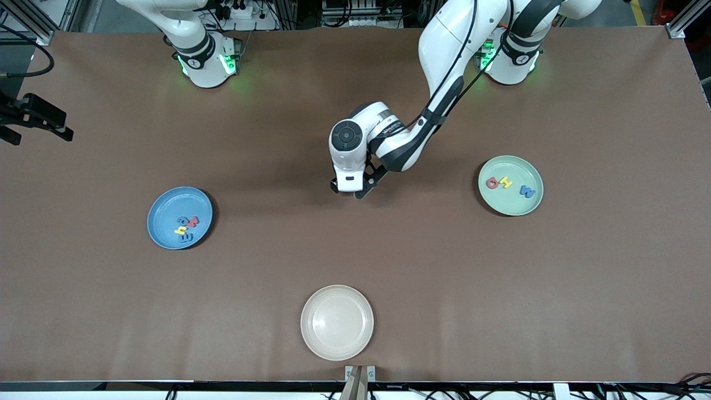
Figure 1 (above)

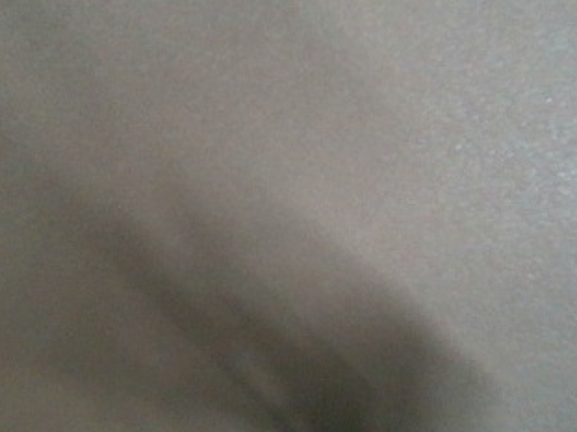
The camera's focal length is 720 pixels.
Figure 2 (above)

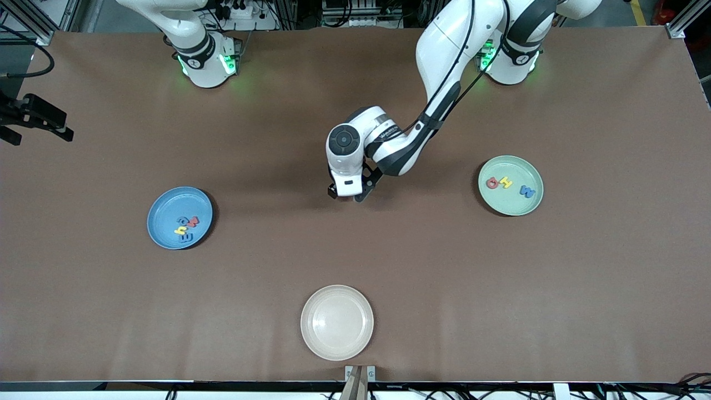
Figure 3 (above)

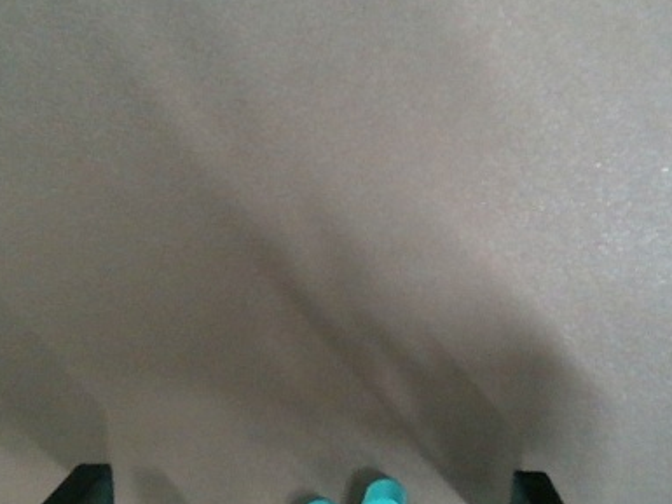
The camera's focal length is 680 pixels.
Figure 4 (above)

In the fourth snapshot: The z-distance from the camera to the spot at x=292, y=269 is 14 cm.
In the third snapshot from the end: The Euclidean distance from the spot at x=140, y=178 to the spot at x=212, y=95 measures 2 cm.
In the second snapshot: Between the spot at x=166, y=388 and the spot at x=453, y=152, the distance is 8 cm.
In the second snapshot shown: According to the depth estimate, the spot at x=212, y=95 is 14 cm from the camera.
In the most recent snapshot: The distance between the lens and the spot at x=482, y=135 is 13 cm.
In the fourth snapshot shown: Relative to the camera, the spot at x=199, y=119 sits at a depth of 14 cm.
